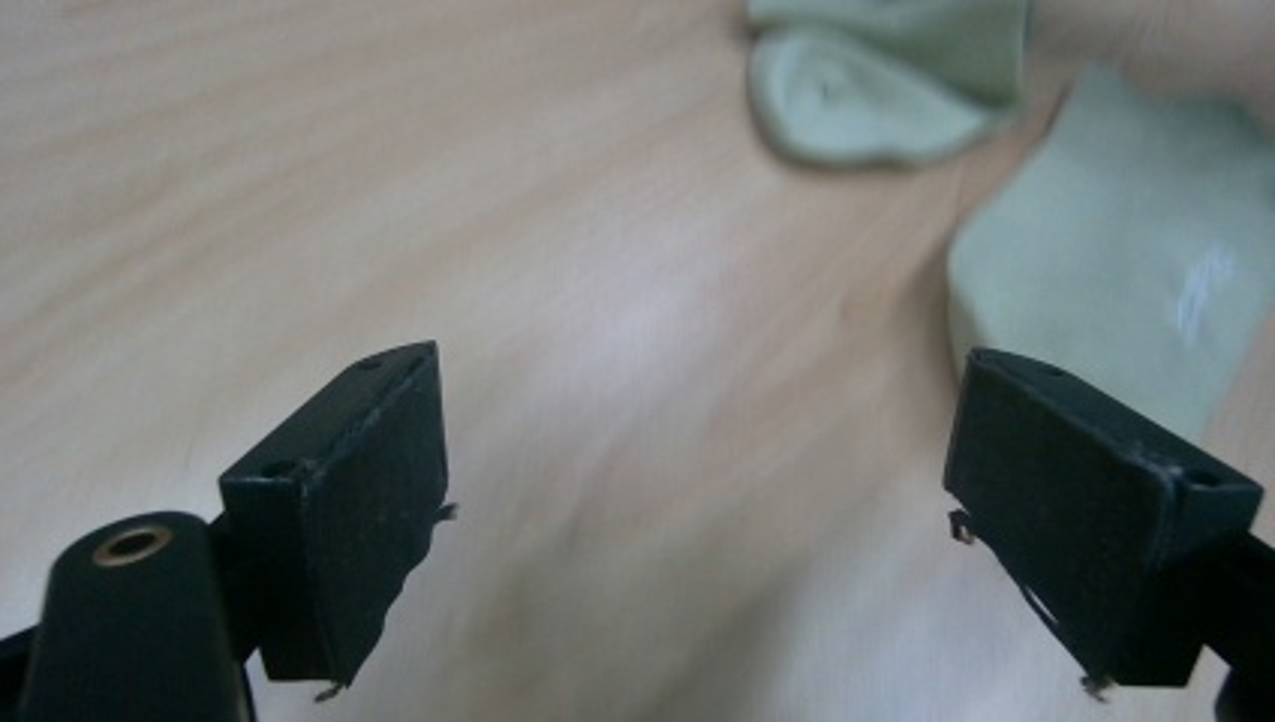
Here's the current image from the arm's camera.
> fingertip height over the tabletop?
To bring its tips level with the tabletop, the hand must descend 1.1 inches.
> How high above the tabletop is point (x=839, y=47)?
Measured up from the tabletop, point (x=839, y=47) is at 0.0 inches.
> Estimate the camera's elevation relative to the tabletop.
The camera is 4.8 inches above the tabletop.
